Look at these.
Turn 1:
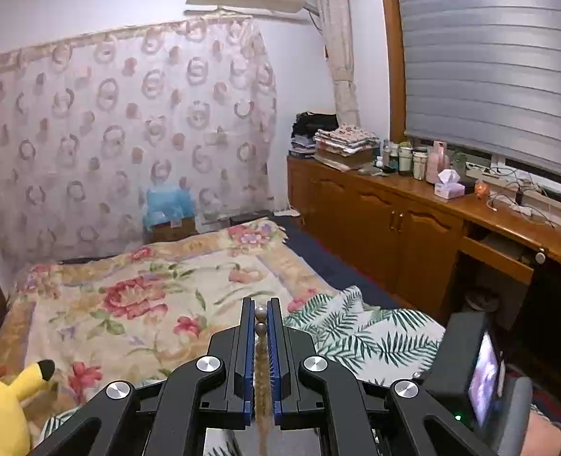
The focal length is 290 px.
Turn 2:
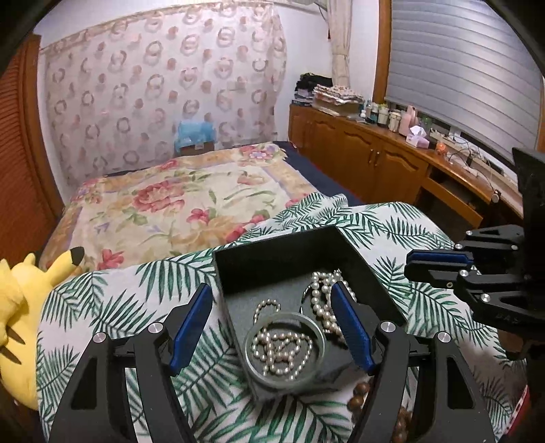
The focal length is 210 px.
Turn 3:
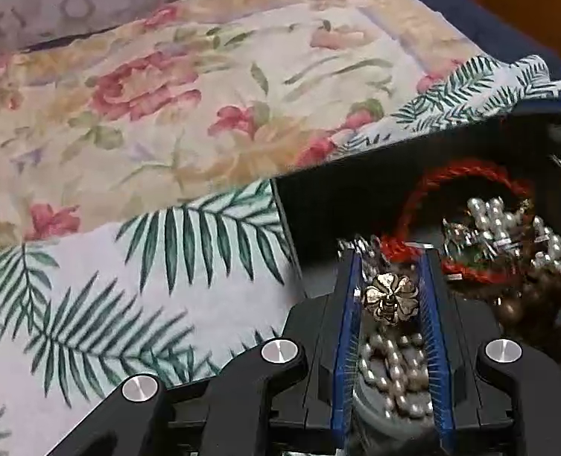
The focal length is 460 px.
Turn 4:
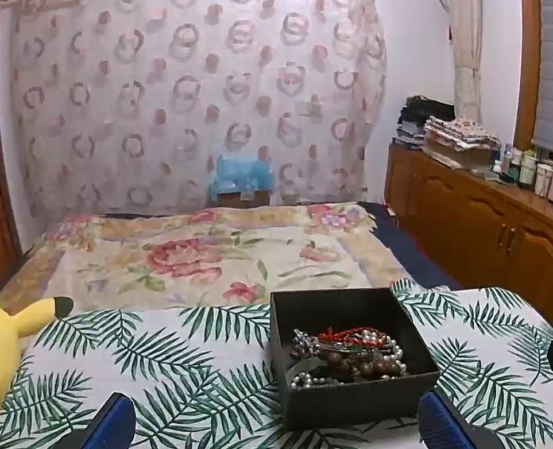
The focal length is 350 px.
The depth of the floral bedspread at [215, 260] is 1.1 m.
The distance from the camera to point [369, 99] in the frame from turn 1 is 1.9 m.
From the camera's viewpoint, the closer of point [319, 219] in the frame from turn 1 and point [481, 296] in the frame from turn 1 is point [481, 296] in the frame from turn 1.
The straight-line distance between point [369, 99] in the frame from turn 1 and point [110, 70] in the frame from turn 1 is 1.8 m.
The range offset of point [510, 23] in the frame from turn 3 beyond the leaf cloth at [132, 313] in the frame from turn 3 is 1.2 m.
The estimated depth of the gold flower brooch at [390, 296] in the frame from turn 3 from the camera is 0.2 m.
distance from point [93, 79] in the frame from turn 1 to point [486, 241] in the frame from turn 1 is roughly 2.4 m
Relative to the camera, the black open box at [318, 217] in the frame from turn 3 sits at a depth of 0.2 m.
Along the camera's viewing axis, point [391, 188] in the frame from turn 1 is 1.5 m out.
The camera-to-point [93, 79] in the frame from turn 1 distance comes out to 1.4 m.
